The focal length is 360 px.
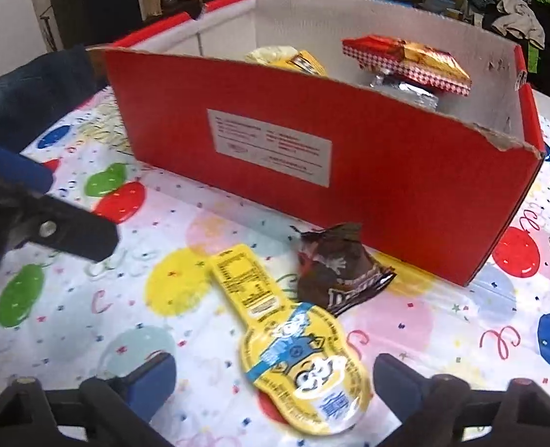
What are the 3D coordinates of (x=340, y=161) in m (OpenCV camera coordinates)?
(0.034, -0.033, 0.189)

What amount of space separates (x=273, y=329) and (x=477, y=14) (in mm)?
1964

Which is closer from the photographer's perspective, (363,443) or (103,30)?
(363,443)

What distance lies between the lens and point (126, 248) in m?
0.23

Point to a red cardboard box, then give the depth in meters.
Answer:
(381, 186), 0.186 meters

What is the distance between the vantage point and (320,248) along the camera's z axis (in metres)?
0.18

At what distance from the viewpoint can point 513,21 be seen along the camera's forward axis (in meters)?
1.26

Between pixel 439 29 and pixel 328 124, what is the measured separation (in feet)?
0.70

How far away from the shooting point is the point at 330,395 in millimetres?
155

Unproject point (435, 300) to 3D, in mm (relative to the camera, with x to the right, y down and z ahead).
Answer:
(95, 43, 196)

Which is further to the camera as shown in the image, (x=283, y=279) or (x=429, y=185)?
(x=283, y=279)

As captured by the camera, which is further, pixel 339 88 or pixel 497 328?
pixel 497 328

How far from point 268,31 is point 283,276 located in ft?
0.98

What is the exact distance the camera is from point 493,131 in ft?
0.43

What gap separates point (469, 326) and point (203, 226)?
18.2cm

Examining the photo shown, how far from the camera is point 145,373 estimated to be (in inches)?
4.18

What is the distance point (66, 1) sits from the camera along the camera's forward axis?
1.65 metres

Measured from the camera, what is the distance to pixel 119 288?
0.697 feet
